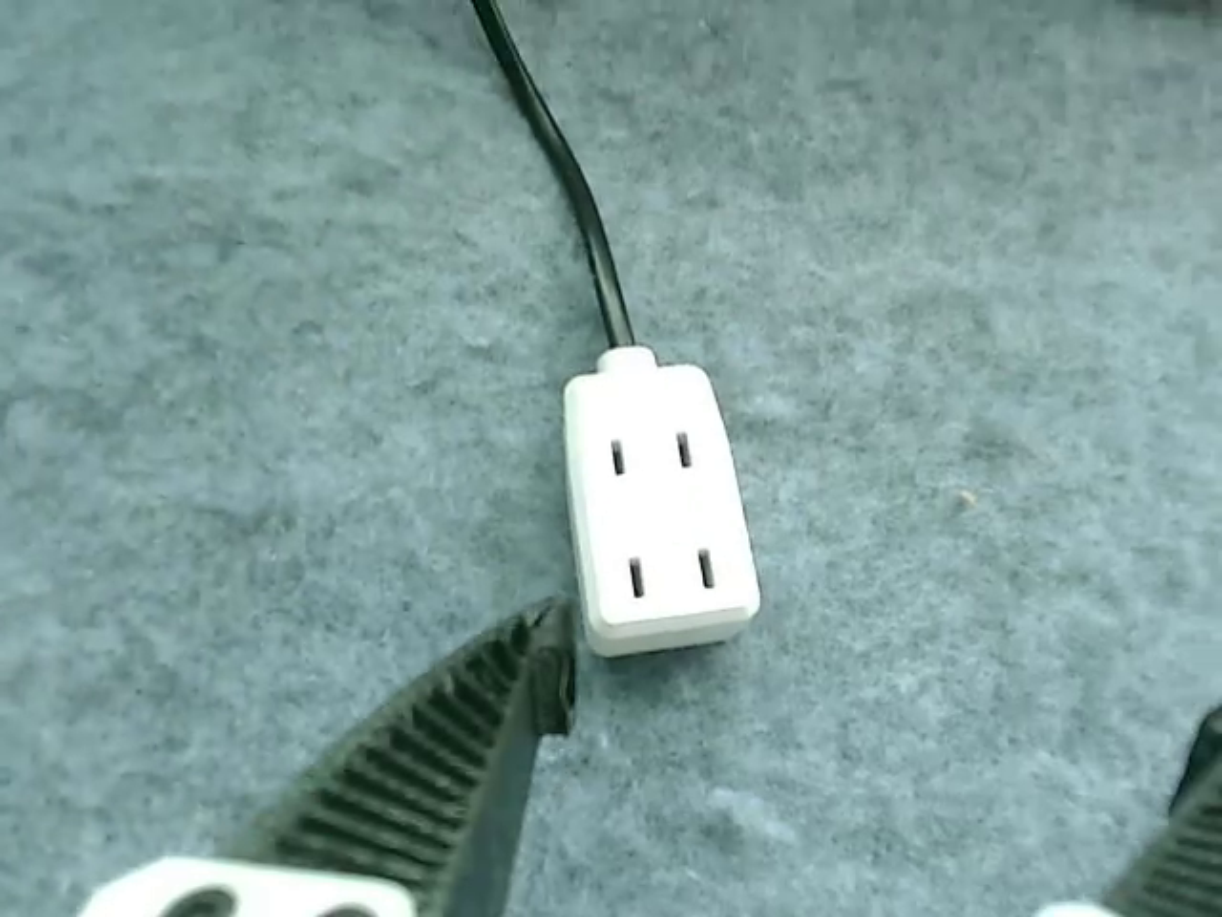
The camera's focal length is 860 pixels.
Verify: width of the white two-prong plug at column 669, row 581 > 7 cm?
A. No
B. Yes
A. No
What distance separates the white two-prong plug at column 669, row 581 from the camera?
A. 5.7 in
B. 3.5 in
A. 5.7 in
